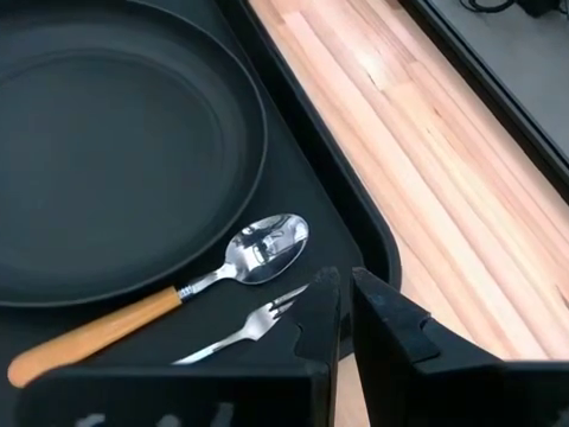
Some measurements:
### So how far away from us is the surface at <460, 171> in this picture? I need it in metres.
approx. 0.354 m

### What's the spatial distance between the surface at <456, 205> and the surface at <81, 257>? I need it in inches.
approx. 11.7 in

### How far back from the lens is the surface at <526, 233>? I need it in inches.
approx. 13.2 in

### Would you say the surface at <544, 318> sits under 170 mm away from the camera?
no

